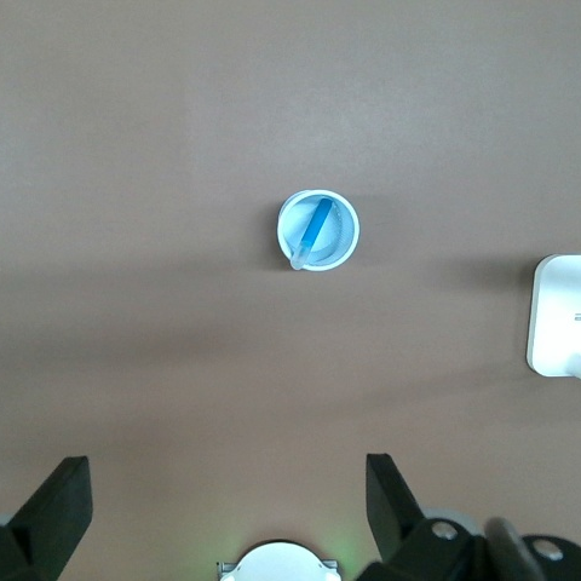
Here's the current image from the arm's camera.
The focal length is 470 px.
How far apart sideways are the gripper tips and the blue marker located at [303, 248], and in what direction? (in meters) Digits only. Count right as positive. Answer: +0.063
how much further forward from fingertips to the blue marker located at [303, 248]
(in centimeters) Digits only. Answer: 37.5
